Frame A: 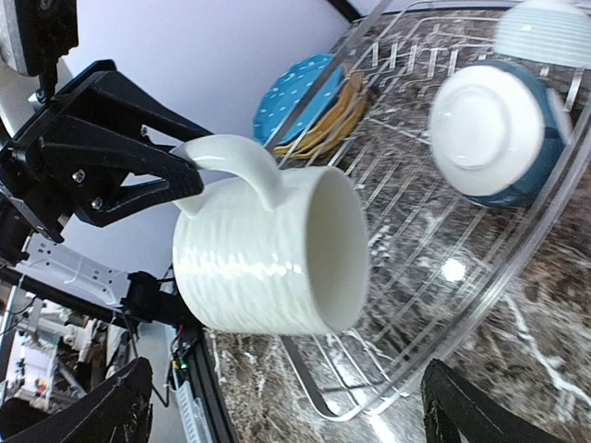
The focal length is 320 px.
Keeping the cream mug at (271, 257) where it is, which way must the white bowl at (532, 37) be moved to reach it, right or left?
left
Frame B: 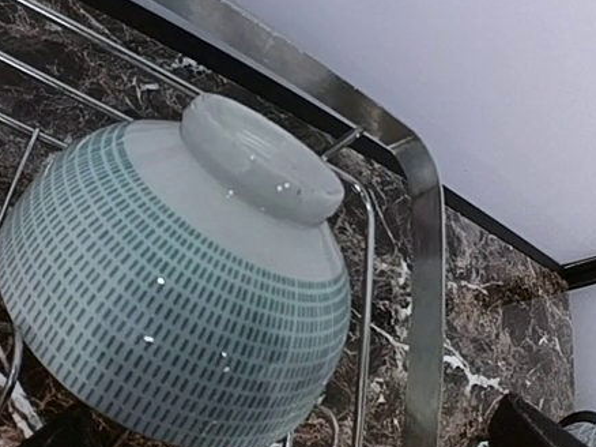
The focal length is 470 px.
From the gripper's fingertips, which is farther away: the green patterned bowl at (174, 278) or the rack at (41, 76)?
rack
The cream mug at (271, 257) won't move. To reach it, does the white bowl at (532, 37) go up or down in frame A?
down
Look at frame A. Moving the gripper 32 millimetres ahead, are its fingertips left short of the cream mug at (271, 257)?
Yes
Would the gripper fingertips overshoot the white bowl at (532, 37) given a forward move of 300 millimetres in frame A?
Yes
